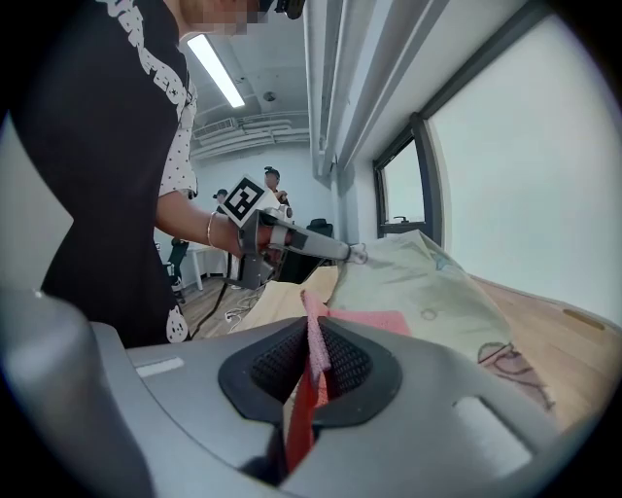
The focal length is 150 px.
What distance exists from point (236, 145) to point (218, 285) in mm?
2680

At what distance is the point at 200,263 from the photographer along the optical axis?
277.1 centimetres

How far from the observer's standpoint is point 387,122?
881mm

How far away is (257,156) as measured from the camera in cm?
257.6

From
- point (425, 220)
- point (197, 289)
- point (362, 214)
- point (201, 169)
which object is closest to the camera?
point (425, 220)

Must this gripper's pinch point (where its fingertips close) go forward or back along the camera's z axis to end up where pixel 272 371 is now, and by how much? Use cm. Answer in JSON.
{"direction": "back", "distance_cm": 4.2}

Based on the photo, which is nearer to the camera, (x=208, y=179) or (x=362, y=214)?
(x=362, y=214)

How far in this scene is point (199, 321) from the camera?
1.372 meters

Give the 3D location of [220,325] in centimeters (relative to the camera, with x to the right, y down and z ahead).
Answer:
(-99.3, 84.8, 132.0)

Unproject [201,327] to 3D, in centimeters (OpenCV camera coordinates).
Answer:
(-121.8, 88.8, 127.0)

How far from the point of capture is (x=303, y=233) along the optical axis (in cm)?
18.3

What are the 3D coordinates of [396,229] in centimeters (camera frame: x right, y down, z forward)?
(84.5, -17.7, 136.5)

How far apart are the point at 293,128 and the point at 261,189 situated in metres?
2.825

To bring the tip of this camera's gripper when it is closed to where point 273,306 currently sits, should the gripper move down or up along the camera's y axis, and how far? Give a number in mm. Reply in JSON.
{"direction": "down", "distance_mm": 97}

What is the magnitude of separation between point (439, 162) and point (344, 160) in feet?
4.828

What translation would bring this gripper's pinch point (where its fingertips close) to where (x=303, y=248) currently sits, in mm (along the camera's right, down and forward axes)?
(-4, -51, 77)

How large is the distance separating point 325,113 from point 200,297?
3.027 meters

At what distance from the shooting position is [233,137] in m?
2.164

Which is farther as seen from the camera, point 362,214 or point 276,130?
point 276,130

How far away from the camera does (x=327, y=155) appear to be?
5.987 feet

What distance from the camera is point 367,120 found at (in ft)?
3.400

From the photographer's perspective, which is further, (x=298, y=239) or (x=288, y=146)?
(x=288, y=146)

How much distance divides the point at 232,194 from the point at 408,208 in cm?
144.0

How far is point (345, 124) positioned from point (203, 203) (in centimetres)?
305.7

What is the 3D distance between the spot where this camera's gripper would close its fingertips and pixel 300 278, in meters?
0.128

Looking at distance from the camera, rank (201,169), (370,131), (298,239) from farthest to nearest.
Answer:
(201,169) > (370,131) > (298,239)

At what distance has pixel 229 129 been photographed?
201.9cm
